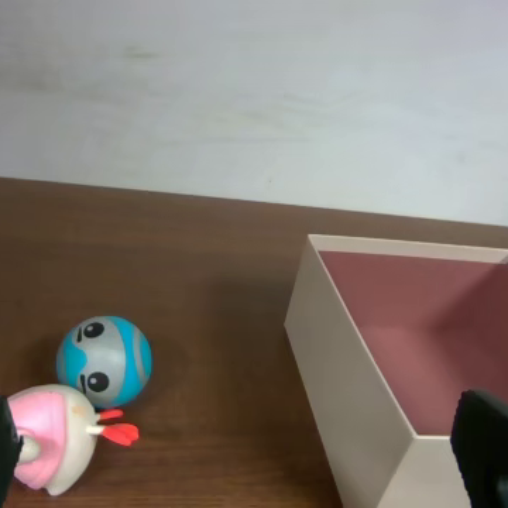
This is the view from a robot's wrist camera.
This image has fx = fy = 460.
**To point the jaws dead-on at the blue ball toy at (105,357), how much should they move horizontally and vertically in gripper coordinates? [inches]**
left by 3.1in, down by 4.0in

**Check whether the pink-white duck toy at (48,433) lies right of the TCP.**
nope

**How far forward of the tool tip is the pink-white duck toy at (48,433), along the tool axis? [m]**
approximately 0.096m

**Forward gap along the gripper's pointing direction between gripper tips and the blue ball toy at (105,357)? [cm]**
approximately 14.5cm

